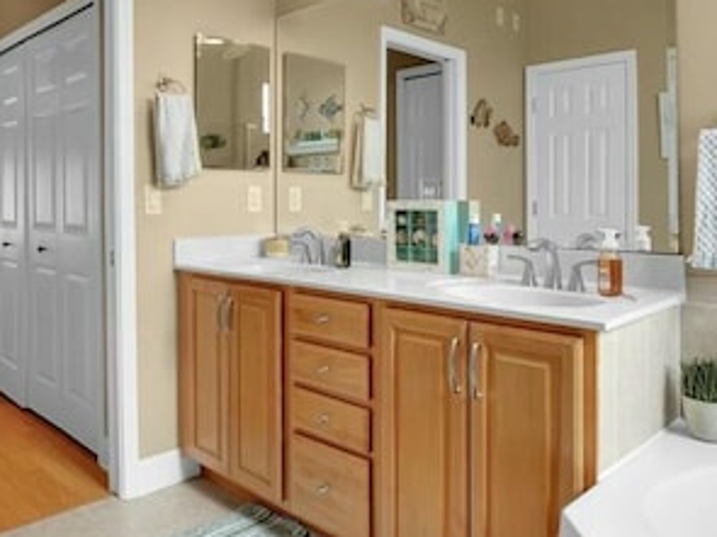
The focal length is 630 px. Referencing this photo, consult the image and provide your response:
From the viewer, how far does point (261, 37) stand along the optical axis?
2831 millimetres

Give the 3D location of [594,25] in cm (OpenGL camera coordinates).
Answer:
(73, 77, -197)

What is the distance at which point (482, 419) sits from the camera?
5.56ft

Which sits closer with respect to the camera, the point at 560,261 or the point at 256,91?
the point at 560,261

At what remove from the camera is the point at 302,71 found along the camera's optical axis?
2.82 m

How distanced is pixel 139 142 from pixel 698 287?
1986mm

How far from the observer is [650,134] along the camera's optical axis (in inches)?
74.9

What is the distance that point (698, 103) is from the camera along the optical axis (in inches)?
71.4

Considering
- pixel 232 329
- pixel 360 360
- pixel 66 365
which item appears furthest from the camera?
pixel 66 365

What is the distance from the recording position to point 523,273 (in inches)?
84.8

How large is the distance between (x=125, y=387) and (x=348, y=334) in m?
1.06

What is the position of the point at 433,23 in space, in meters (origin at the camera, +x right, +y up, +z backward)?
(0.28, 0.95, -2.34)

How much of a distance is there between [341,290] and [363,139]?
86 centimetres

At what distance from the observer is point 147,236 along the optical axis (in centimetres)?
250

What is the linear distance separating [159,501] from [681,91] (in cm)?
232

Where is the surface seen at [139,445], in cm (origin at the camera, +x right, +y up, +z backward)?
(-90, -70, -256)

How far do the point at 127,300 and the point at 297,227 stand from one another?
866 mm

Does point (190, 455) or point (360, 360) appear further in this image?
point (190, 455)

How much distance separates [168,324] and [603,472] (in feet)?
5.75

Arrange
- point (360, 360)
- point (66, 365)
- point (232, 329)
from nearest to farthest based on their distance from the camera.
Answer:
point (360, 360)
point (232, 329)
point (66, 365)

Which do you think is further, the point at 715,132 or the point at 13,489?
the point at 13,489

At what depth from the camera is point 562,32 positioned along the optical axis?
6.65 ft

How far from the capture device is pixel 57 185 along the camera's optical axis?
295 centimetres
